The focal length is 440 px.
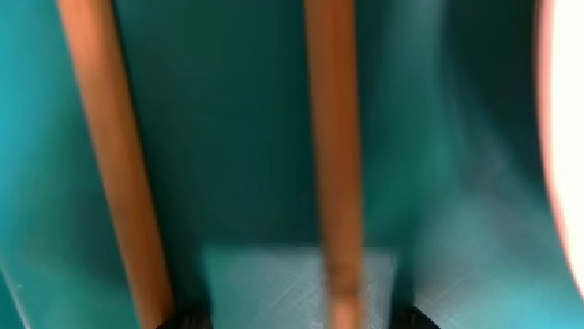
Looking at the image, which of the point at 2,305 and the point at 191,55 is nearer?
the point at 191,55

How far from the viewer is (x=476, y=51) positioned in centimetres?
7.2

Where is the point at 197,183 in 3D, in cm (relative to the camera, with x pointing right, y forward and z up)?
(-1.8, 8.5, -0.4)

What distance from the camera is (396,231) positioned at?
86 mm

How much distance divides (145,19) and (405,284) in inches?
2.76

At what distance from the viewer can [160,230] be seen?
0.296 feet

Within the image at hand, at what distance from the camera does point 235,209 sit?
8.7 cm

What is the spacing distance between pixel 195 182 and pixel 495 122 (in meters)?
0.056

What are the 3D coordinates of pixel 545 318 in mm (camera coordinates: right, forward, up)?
(53, 91, -32)

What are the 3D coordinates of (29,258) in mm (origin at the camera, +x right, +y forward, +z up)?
(-56, 96, -20)

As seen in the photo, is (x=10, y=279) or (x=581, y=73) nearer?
(x=581, y=73)

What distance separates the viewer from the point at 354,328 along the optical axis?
0.312 ft

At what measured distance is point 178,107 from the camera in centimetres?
8.0

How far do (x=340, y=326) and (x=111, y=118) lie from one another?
0.206ft

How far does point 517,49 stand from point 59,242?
0.095m

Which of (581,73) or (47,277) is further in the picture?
(47,277)

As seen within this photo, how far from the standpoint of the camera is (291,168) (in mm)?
83

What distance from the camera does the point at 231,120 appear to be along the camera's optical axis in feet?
0.263

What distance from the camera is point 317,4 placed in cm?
7.1

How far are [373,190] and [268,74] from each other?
0.094ft

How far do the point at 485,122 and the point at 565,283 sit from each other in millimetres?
39
